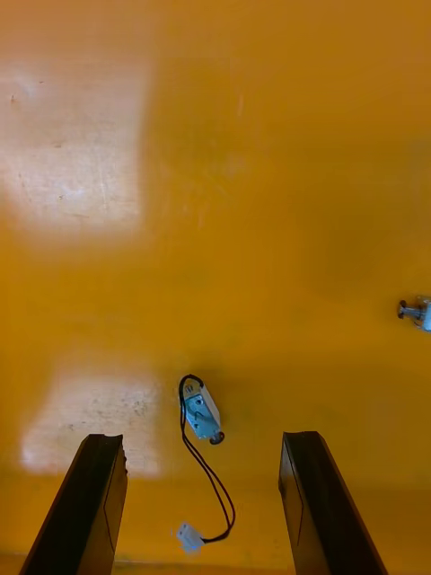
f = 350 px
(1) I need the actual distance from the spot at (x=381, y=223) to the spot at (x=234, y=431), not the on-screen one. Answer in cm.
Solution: 10.5 cm
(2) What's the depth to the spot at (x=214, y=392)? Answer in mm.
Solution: 150 mm
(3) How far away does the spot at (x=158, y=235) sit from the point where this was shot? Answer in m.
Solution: 0.133 m
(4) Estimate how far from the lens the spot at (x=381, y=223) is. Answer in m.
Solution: 0.129 m
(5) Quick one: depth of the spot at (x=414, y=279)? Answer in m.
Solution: 0.134 m
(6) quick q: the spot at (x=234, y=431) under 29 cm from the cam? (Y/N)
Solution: Y
